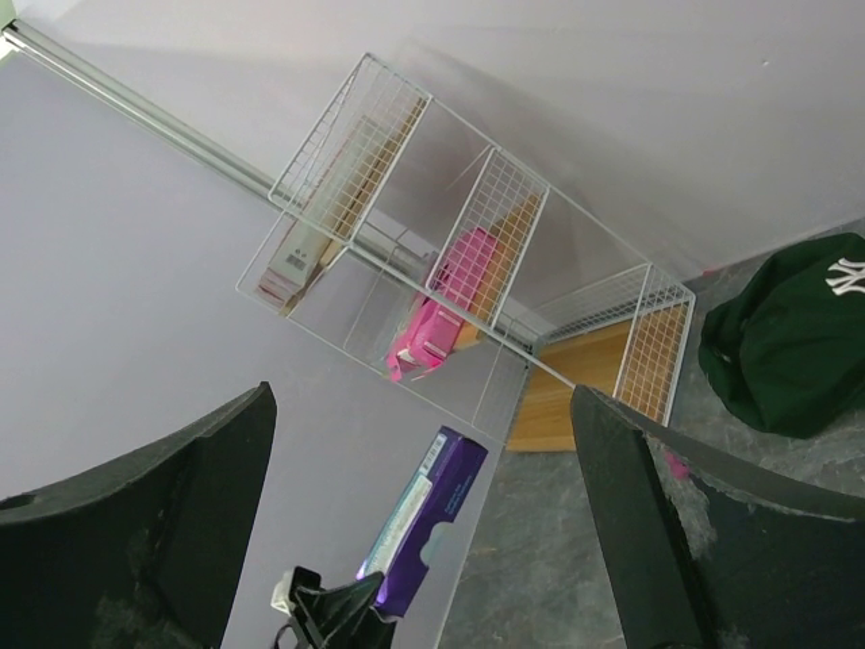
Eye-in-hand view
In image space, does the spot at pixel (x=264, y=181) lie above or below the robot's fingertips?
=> above
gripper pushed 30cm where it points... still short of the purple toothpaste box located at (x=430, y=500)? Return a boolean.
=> false
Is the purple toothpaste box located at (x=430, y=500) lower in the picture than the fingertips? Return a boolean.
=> true
